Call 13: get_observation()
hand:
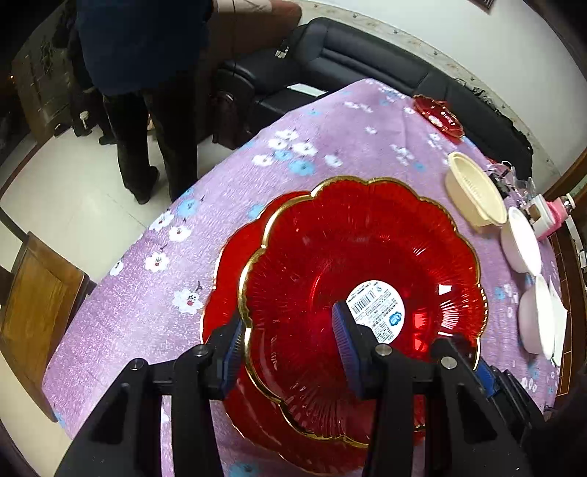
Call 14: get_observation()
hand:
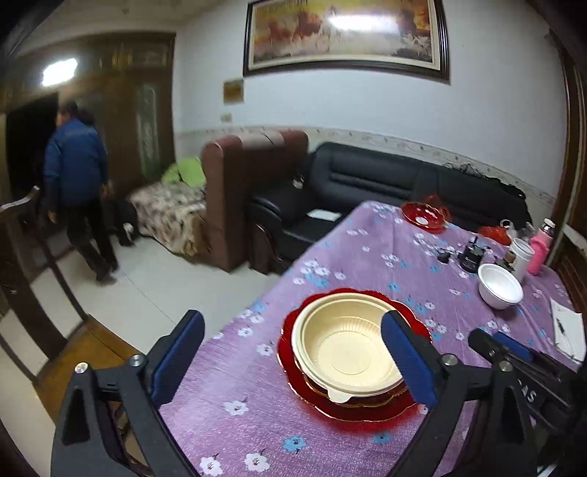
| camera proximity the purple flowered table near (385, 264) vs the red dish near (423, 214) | the purple flowered table |
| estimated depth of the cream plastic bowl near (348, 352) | 26.4 centimetres |
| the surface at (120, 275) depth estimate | 147.8 centimetres |
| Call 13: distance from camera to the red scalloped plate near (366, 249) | 15.1 centimetres |
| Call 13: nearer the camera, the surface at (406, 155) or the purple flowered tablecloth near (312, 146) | the purple flowered tablecloth near (312, 146) |
